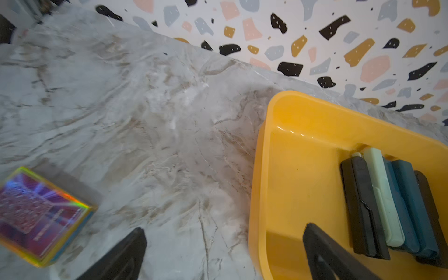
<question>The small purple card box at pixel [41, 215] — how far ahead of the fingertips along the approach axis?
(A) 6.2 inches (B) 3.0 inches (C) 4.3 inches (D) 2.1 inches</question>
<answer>D</answer>
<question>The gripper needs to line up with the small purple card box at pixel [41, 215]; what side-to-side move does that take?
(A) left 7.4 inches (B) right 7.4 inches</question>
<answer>A</answer>
